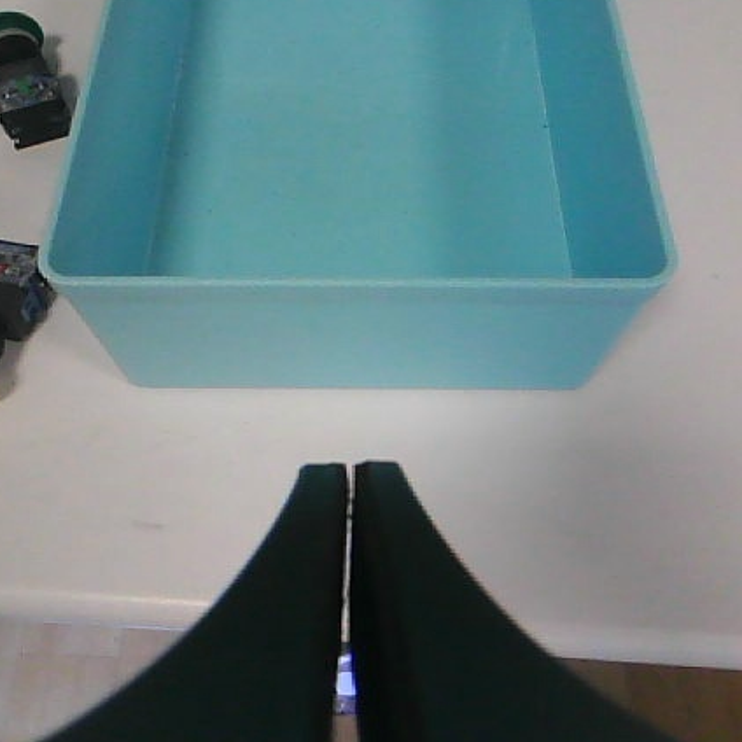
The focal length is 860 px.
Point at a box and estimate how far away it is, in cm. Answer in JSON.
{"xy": [361, 161], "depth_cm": 47.9}
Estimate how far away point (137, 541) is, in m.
0.372
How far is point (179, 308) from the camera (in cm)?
33.4
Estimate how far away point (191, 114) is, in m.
0.499
